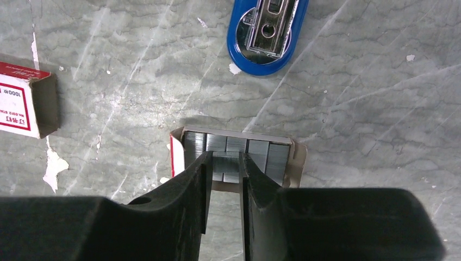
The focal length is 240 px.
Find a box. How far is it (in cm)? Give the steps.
Location: (27, 84)
Edge pixels: (29, 68), (29, 136)
Apparent size = 136 - 68 = 68 px
Real size ≈ 4.0 cm
Distance from the camera = focal length × real size / apparent size = 240 × 4.0 / 68 = 14.1 cm
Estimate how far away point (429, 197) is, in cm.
16.8
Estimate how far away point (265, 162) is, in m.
0.15
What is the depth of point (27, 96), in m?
0.13
